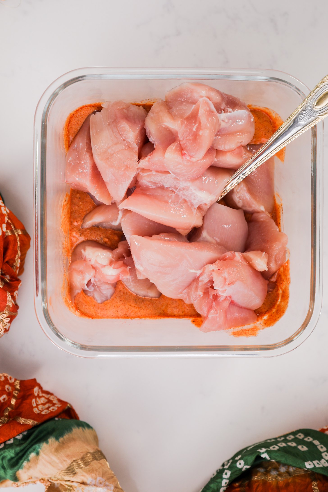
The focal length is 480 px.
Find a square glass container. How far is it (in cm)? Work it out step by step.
Location: (175, 331)
Endpoints: (36, 174), (321, 262)
Apparent size = √((321 - 36)² + (262 - 174)²) = 298 px
Physical size ≈ 20.5 cm
Distance = focal length · physical size / apparent size = 480 · 20.5 / 298 = 33.0 cm
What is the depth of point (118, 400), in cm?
37.3
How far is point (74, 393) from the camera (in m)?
0.372
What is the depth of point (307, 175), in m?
0.324
